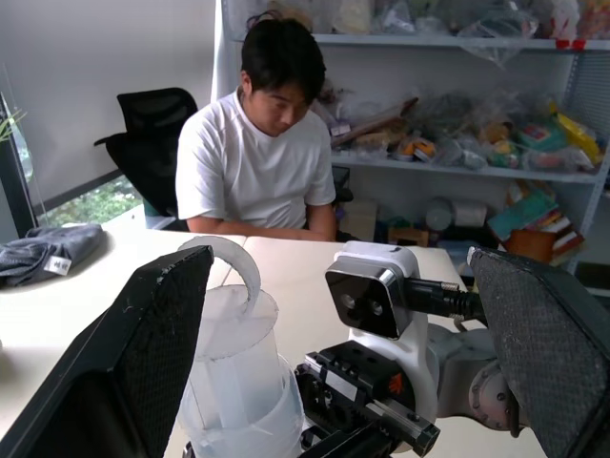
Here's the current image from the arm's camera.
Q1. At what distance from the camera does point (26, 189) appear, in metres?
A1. 0.857 metres

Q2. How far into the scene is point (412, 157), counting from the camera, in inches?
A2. 61.5 inches

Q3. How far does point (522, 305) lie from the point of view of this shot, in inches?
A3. 3.1 inches

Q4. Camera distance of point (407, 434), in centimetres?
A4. 17.0 centimetres

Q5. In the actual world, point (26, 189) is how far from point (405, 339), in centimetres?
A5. 97.1 centimetres

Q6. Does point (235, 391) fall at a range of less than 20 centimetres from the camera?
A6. yes

